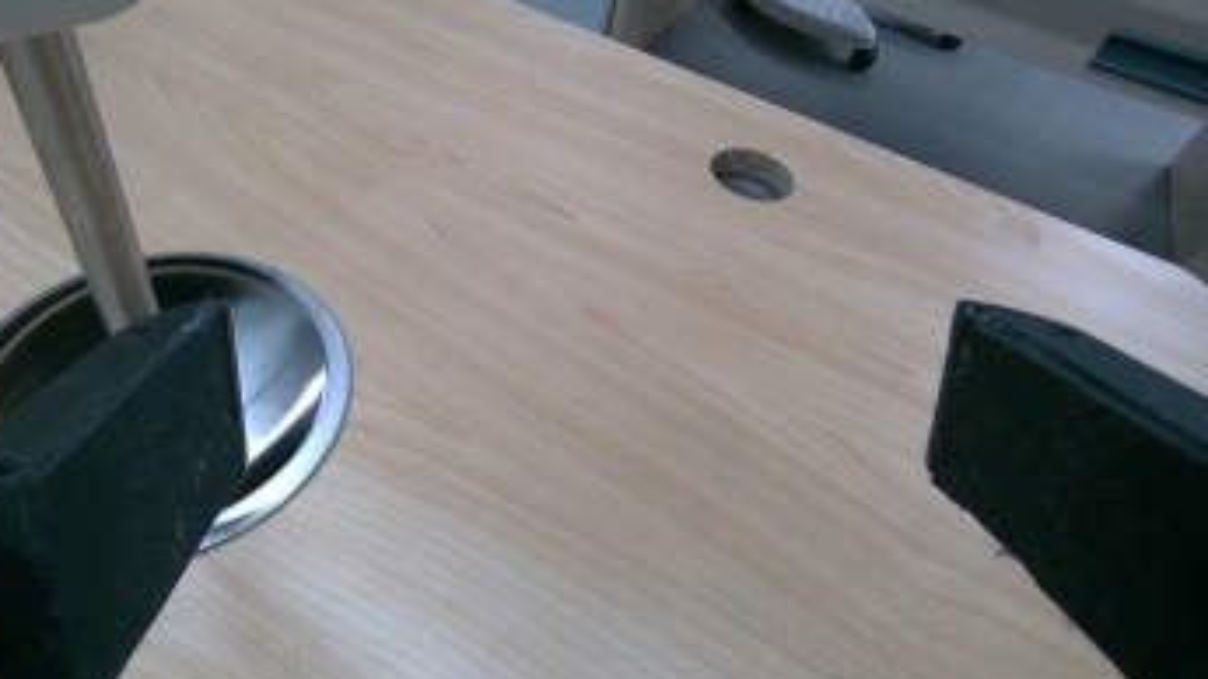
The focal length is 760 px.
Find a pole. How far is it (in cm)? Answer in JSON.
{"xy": [85, 183], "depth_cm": 21.5}
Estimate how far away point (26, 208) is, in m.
0.354
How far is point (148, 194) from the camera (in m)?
0.371
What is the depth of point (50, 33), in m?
0.186
